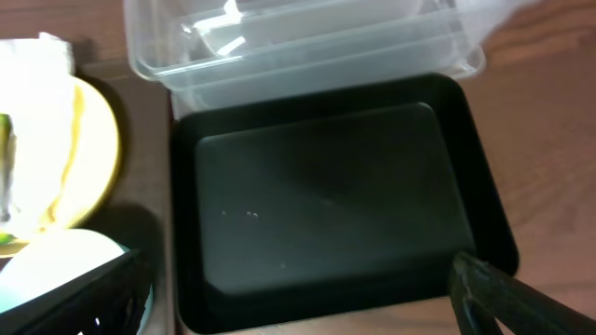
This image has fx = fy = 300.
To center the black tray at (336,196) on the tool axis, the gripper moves 1.5 inches to the right and 3.0 inches down.
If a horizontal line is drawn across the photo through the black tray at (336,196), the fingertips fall below it.
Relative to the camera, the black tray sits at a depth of 11.4 inches.
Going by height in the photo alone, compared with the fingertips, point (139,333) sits lower.
